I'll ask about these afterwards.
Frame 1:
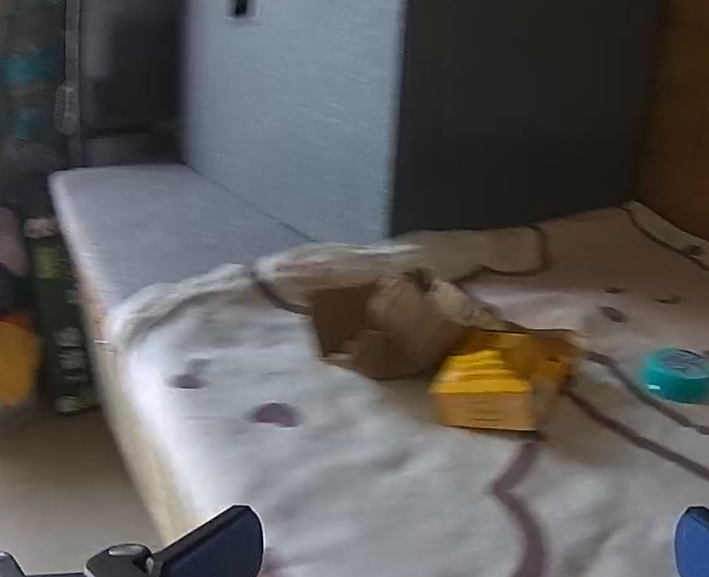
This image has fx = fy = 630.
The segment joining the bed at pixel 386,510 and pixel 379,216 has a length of 0.325 meters.
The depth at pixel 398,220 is 0.545 meters.
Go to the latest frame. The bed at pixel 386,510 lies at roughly 0.265 meters from the camera.
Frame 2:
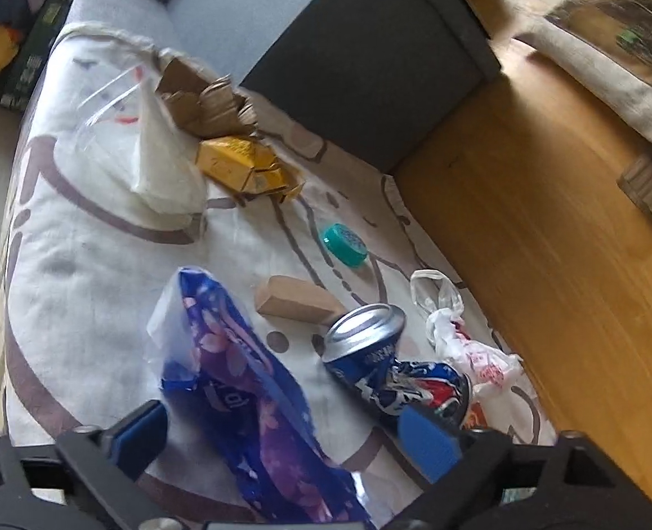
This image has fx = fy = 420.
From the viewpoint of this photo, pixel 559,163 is 0.590 meters away.
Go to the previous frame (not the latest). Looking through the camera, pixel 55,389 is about 1.265 meters away.
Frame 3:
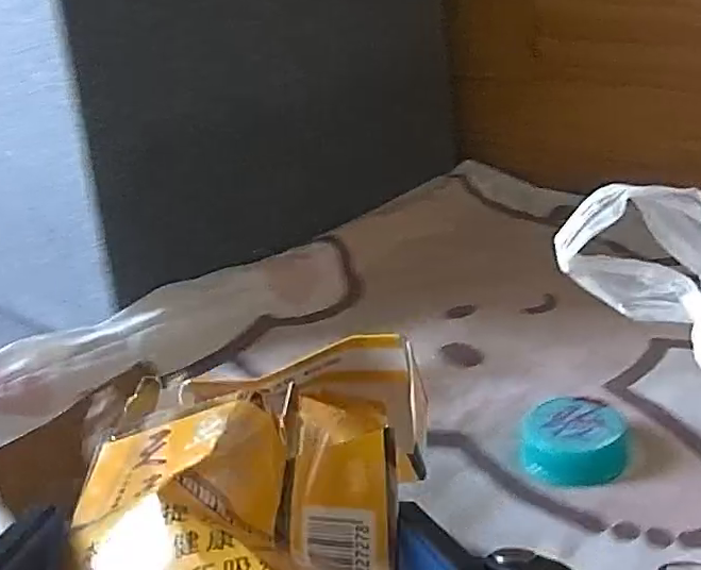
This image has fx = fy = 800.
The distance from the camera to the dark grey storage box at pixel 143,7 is 0.431 meters.
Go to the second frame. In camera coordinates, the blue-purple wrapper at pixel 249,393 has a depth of 0.142 meters.
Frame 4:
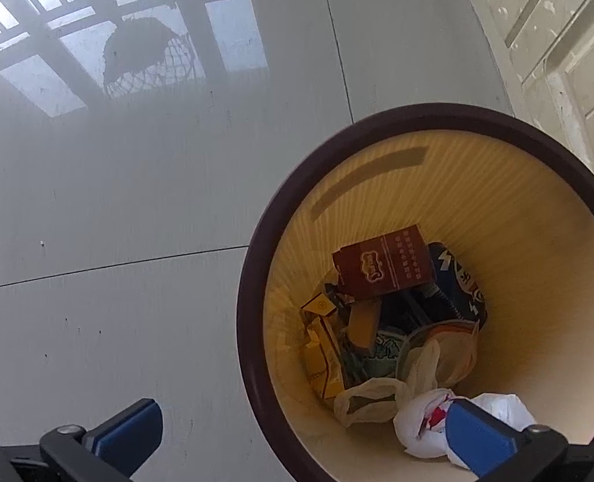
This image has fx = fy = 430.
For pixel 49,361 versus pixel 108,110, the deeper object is pixel 108,110.
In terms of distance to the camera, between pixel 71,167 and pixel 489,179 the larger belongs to pixel 71,167.
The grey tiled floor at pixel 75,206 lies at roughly 0.510 meters from the camera.
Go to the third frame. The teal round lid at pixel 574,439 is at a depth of 0.325 meters.
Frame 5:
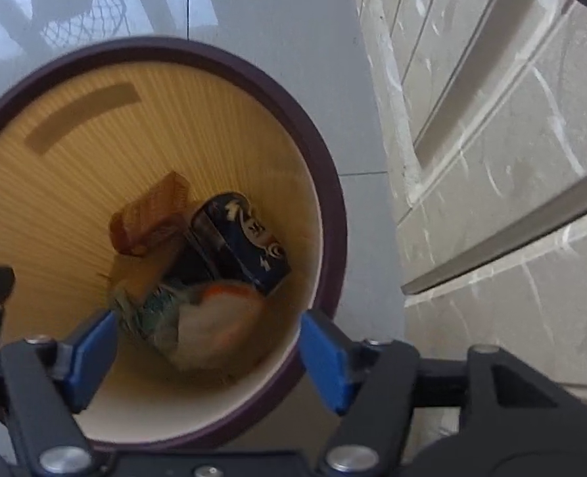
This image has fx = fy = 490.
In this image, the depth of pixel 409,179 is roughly 0.381 meters.
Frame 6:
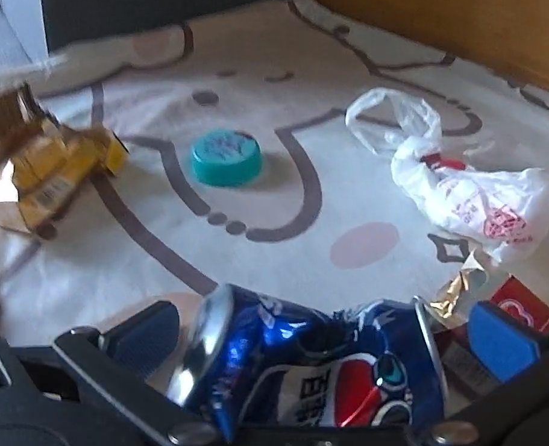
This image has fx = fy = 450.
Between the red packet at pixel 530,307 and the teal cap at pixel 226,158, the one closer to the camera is the red packet.
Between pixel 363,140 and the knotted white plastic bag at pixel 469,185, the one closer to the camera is the knotted white plastic bag at pixel 469,185.
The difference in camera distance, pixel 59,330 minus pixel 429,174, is -0.047 meters.
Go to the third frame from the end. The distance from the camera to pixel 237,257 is 0.485 meters.
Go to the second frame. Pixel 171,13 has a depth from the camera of 0.821 meters.
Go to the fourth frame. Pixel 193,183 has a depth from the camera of 0.509 meters.
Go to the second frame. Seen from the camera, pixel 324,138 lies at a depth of 0.643 meters.
